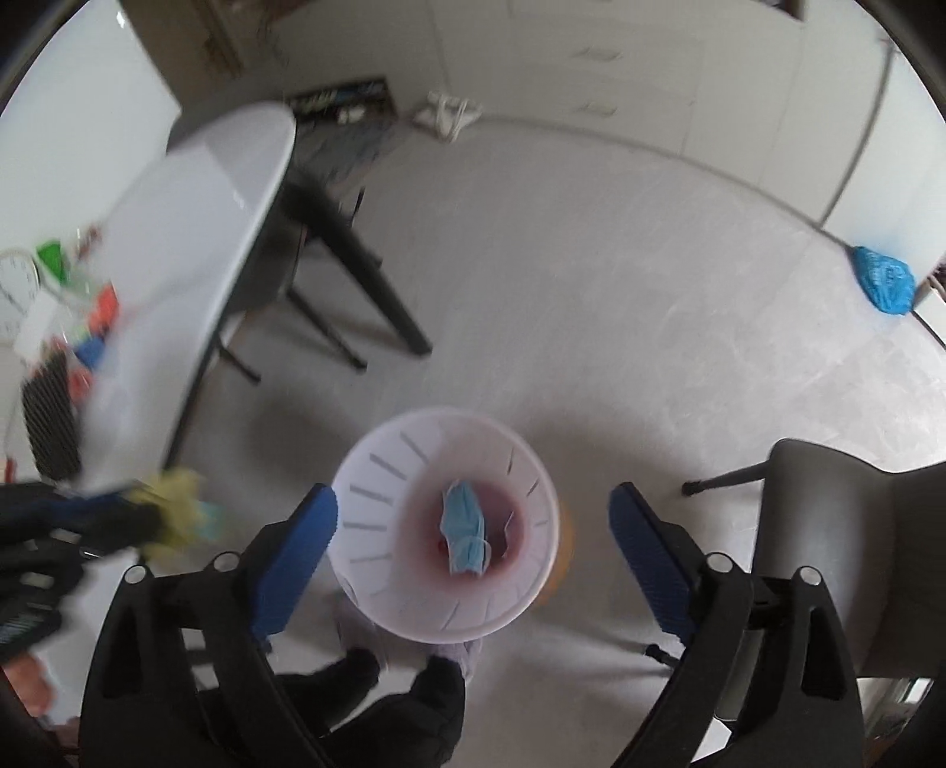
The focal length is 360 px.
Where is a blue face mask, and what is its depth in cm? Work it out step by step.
Pixel: (461, 523)
Opposite edges: (441, 533), (485, 525)
Apparent size = √((485 − 441)² + (533 − 525)²) = 45 px
True size ≈ 6.7 cm
Depth = focal length × true size / apparent size = 360 × 6.7 / 45 = 53.6 cm
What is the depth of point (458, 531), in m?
0.512
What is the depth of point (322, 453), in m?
1.006
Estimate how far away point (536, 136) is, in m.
1.481
